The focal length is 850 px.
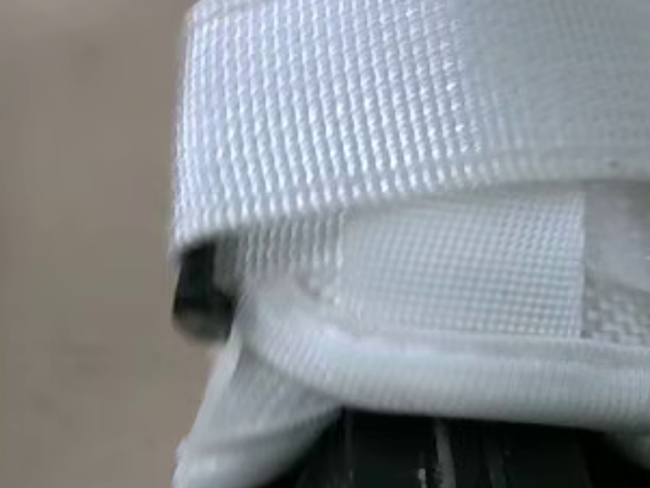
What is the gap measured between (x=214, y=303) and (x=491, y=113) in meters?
0.026

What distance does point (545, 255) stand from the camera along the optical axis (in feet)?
0.209

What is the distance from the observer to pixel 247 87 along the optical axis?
68mm

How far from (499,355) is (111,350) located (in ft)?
0.293

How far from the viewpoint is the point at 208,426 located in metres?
0.074

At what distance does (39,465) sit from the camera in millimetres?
128

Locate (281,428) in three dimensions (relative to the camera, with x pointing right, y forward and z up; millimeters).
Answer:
(-4, 70, -15)

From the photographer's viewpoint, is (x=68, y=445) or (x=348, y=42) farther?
(x=68, y=445)

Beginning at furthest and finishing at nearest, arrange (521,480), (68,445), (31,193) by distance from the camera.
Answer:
1. (31,193)
2. (68,445)
3. (521,480)

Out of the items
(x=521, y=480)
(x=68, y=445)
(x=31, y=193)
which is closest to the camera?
(x=521, y=480)

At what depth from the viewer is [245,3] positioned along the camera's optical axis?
72 millimetres

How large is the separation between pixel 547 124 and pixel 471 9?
12 millimetres

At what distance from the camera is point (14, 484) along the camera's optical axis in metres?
0.126

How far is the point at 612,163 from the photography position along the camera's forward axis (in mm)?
65

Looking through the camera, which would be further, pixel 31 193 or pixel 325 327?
pixel 31 193

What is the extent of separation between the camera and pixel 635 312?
0.064 meters

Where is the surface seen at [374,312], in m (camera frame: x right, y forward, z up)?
(0.004, 0.064, -0.005)

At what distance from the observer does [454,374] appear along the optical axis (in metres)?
0.062

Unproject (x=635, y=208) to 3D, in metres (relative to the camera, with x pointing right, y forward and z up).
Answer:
(0.024, 0.066, 0.003)

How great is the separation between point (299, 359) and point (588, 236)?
2.4 cm

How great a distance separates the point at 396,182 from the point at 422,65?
0.033ft

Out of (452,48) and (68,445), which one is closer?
(452,48)
